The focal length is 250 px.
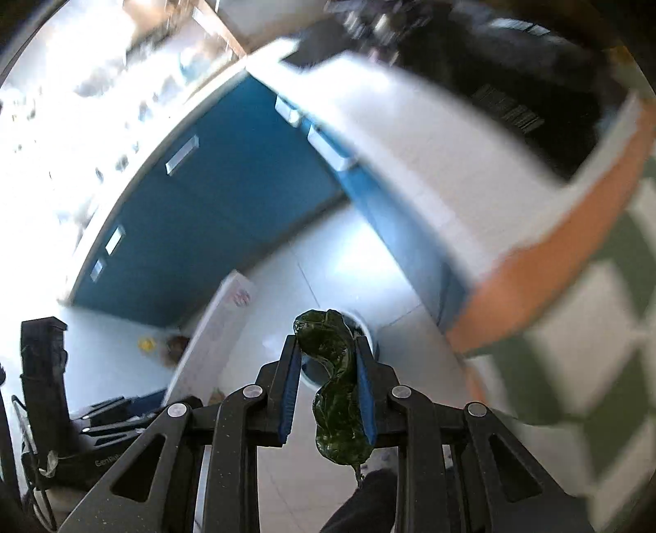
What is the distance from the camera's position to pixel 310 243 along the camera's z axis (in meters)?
1.123

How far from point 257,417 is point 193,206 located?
86.7cm

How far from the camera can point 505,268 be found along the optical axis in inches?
4.17

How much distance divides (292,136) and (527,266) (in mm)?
798

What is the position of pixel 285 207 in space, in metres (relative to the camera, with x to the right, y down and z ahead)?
(-0.165, -0.286, 0.987)

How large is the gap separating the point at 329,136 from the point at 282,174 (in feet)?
1.881

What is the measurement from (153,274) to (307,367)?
76.3 centimetres

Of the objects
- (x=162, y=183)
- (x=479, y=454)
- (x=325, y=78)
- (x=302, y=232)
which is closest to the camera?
(x=479, y=454)

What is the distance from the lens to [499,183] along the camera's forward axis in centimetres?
11.8

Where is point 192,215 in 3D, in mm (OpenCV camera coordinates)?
(-478, -219, 785)

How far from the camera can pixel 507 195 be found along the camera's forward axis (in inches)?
4.49

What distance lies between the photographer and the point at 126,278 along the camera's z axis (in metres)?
0.818

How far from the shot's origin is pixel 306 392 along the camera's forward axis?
0.921m

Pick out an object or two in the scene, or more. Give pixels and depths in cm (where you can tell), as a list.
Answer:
- crumpled dark green wrapper (334,369): 11.3 cm
- white box (217,328)
- green-and-white checked cloth (594,328)

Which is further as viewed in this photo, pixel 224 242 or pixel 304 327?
pixel 224 242

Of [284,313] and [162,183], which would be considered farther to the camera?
[284,313]

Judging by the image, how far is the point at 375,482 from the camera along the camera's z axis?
584 millimetres

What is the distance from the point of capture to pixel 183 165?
2.026 ft
